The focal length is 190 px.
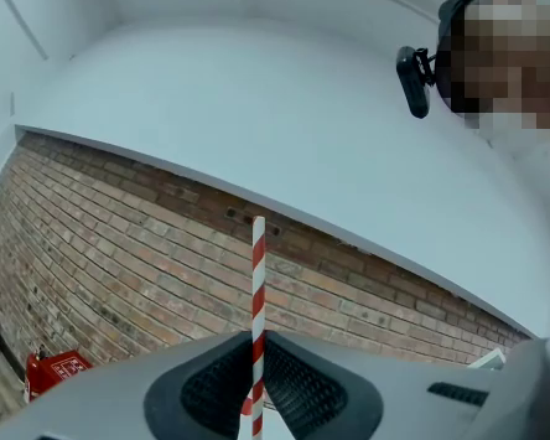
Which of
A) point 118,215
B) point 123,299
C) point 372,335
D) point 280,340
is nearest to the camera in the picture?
point 280,340

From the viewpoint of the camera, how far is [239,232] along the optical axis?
0.735m

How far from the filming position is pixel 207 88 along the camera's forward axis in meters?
0.828

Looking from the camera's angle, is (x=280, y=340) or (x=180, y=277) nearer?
(x=280, y=340)

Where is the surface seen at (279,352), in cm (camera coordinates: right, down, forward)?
(0.3, 6.6, 8.1)

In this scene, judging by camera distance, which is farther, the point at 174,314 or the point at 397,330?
the point at 397,330

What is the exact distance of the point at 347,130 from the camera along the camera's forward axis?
2.677 feet

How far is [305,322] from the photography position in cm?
64.2

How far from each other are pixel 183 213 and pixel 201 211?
0.248 feet

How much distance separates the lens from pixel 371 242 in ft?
2.115

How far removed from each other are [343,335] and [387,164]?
2.460 ft

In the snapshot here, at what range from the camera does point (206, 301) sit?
2.041 ft

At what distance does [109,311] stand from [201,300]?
41.6 cm

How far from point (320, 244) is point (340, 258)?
10.1 centimetres

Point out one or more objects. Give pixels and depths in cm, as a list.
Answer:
- straw (259, 298): 9.8 cm

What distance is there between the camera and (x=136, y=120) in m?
0.720

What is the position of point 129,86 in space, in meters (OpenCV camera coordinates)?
(-0.836, -0.830, 0.821)

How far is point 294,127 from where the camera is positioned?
2.556 feet
